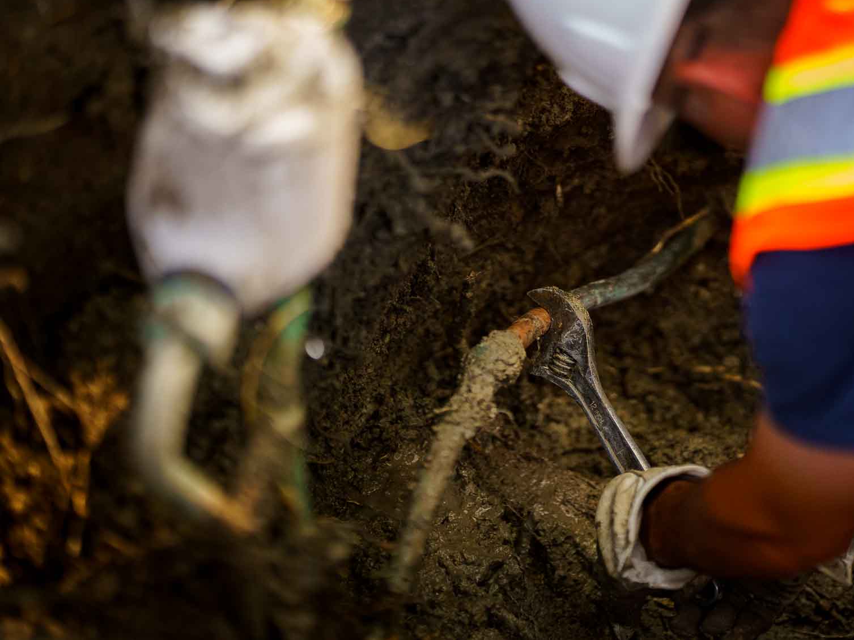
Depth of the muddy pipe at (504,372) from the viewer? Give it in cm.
102.6 centimeters.
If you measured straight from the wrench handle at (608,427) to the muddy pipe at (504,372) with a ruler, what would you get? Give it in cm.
12.5 centimeters.
